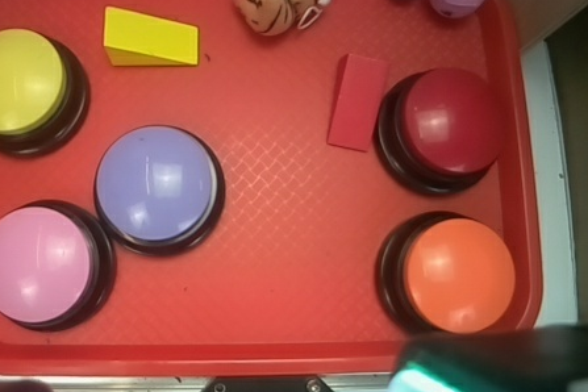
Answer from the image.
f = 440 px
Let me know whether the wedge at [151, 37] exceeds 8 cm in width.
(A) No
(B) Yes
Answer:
(A) No
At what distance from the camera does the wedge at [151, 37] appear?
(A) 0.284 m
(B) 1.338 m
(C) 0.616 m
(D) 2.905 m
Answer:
(A) 0.284 m
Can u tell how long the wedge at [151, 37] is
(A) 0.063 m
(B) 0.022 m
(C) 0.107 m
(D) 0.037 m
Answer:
(A) 0.063 m
